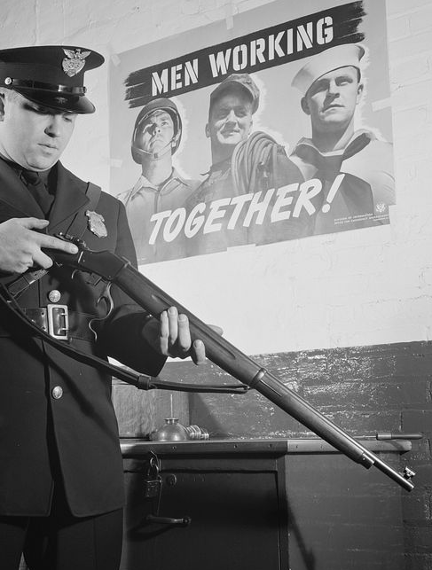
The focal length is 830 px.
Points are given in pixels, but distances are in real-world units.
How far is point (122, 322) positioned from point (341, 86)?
91 centimetres

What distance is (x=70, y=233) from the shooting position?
213cm

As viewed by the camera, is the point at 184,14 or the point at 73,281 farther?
the point at 184,14

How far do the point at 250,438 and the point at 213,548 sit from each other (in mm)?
458

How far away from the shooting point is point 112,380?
230cm

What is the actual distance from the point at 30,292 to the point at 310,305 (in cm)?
80

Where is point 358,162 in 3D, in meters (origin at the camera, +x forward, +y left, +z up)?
(2.35, -0.39, 0.34)

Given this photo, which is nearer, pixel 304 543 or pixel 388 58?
pixel 304 543

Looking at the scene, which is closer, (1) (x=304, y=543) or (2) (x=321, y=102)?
(1) (x=304, y=543)

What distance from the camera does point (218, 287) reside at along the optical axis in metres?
2.42

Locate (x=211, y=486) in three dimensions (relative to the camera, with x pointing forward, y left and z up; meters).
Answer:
(2.04, 0.01, -0.50)

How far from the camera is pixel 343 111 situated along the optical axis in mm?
2369

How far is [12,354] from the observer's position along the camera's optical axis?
6.60 feet

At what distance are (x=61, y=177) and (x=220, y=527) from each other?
0.99 meters

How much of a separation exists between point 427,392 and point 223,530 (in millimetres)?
684

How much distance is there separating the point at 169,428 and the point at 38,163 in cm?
80

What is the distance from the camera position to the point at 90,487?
1.99 m

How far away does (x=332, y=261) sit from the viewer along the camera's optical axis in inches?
93.1

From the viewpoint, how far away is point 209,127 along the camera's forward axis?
2.44 meters

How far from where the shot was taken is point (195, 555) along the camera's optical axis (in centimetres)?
201

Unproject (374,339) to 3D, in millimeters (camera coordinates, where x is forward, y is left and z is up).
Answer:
(2321, -437, -152)
